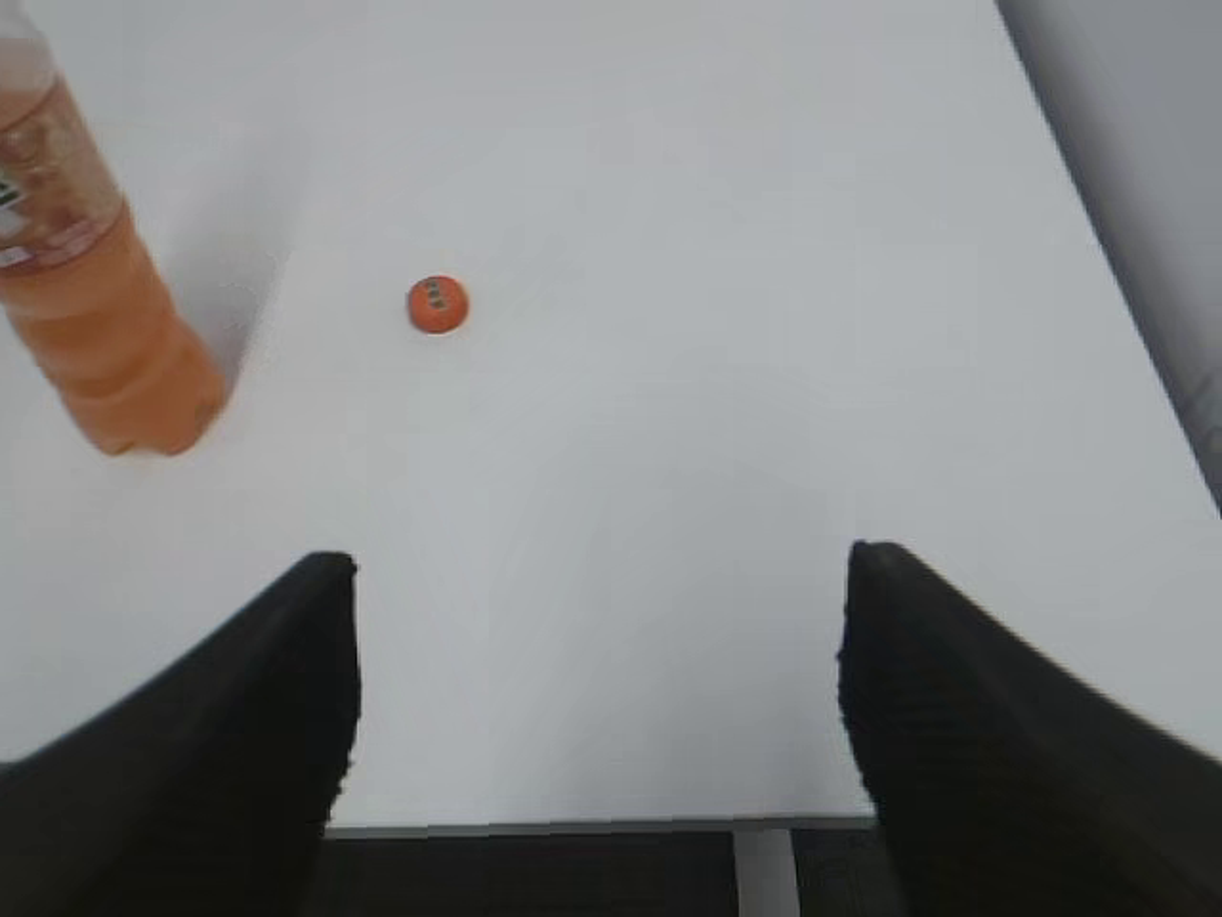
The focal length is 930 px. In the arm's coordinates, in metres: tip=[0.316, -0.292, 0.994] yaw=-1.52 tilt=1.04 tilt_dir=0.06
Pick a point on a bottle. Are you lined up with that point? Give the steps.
Bottle: pixel (94, 308)
Where the gripper would land if lowered vertically: (609, 906)
Error right in the picture: about -0.194 m
Error up in the picture: about 0.198 m
Picture right, in the arm's axes = (cos(yaw), sin(yaw)) = (cos(-1.52), sin(-1.52)) = (0.051, -0.999)
Picture up, in the arm's axes = (-sin(yaw), cos(yaw)) = (0.999, 0.051)
Move = error right * picture right + error up * picture up = -0.194 * (0.051, -0.999) + 0.198 * (0.999, 0.051) = (0.188, 0.204) m
Target = tip + move = (0.316, -0.292) + (0.188, 0.204) = (0.504, -0.088) m
Distance to move = sqrt(0.188^2 + 0.204^2) = 0.277 m
Lined up (within 0.02 m)? 0.277 >= 0.02, so no
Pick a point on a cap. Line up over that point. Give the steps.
Cap: pixel (440, 302)
Where the gripper would land if lowered vertically: (609, 906)
Error right in the picture: about -0.080 m
Error up in the picture: about 0.266 m
Picture right, in the arm's axes = (cos(yaw), sin(yaw)) = (cos(-1.52), sin(-1.52)) = (0.051, -0.999)
Picture up, in the arm's axes = (-sin(yaw), cos(yaw)) = (0.999, 0.051)
Move = error right * picture right + error up * picture up = -0.080 * (0.051, -0.999) + 0.266 * (0.999, 0.051) = (0.262, 0.093) m
Target = tip + move = (0.316, -0.292) + (0.262, 0.093) = (0.578, -0.199) m
Distance to move = sqrt(0.262^2 + 0.093^2) = 0.278 m
Lined up before the move (within 0.02 m)? 0.278 >= 0.02, so no
